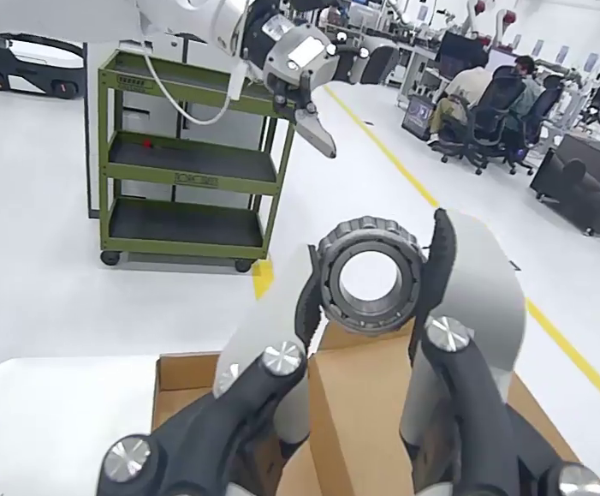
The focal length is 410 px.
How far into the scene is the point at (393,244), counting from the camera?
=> approximately 11.9 centimeters
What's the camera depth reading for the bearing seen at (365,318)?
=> approximately 12.7 centimeters
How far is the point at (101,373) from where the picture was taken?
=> approximately 61.8 centimeters
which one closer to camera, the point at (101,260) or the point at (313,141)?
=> the point at (313,141)
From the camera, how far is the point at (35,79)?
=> approximately 278.1 centimeters
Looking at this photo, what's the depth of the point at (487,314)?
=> approximately 8.8 centimeters
